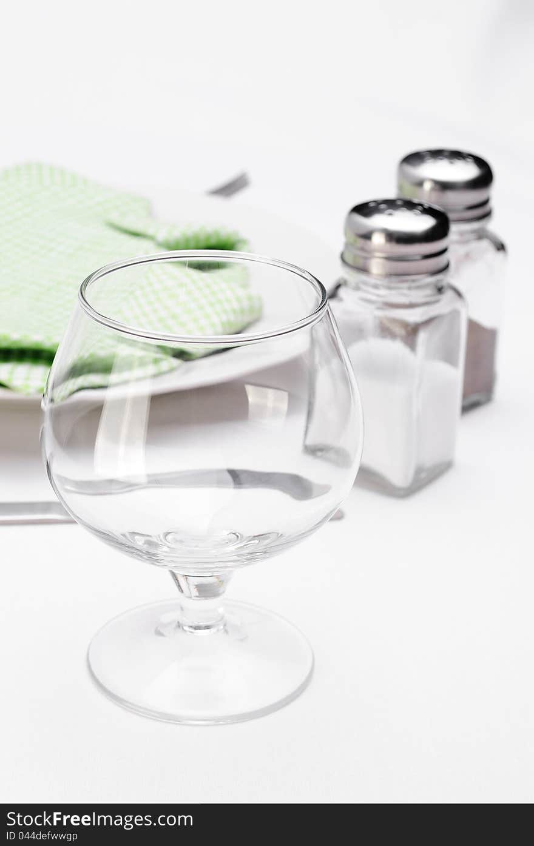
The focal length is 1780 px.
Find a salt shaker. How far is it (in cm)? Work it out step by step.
Location: (403, 341)
Opposite edges: (392, 201), (413, 490)
Apparent size = sqrt((413 - 392)^2 + (490 - 201)^2) = 290 px
Actual size: about 10.1 cm
Depth = focal length * actual size / apparent size = 1780 * 10.1 / 290 = 62.0 cm
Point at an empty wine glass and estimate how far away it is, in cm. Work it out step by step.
Location: (201, 464)
Opposite edges: (201, 250), (201, 721)
Apparent size = 721 - 250 = 471 px
Actual size: about 13.3 cm
Depth = focal length * actual size / apparent size = 1780 * 13.3 / 471 = 50.3 cm
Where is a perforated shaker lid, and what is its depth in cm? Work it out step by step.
Location: (396, 238)
Opposite edges: (345, 236), (448, 240)
Apparent size = sqrt((448 - 345)^2 + (240 - 236)^2) = 103 px
Actual size: about 3.5 cm
Depth = focal length * actual size / apparent size = 1780 * 3.5 / 103 = 60.5 cm
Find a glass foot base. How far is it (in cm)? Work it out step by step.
Location: (201, 664)
Opposite edges: (89, 661), (312, 666)
Apparent size = sqrt((312 - 89)^2 + (666 - 661)^2) = 223 px
Actual size: about 6.7 cm
Depth = focal length * actual size / apparent size = 1780 * 6.7 / 223 = 53.5 cm
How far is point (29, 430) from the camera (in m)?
0.62
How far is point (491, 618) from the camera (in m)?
0.57
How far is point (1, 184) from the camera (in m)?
0.78
